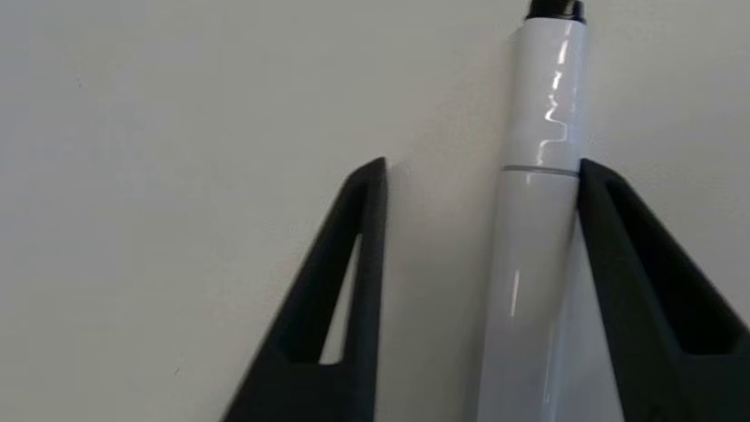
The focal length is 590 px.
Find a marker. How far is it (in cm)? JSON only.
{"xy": [541, 157], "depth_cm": 12.2}
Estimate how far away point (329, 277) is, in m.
0.096
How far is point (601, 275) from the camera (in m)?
0.102
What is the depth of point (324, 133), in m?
0.134
